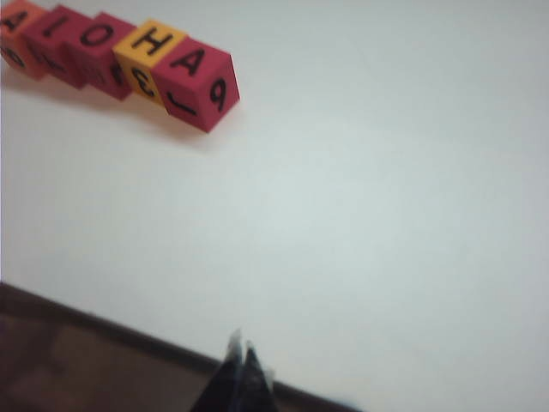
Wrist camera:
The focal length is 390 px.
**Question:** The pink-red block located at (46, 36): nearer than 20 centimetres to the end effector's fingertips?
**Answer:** no

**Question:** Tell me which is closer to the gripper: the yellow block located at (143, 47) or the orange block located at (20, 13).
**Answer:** Go with the yellow block.

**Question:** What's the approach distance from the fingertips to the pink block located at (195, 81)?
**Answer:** It's 26.4 centimetres.

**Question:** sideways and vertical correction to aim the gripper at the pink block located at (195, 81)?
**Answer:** Adjust 6.6 centimetres left and 0.0 centimetres up.

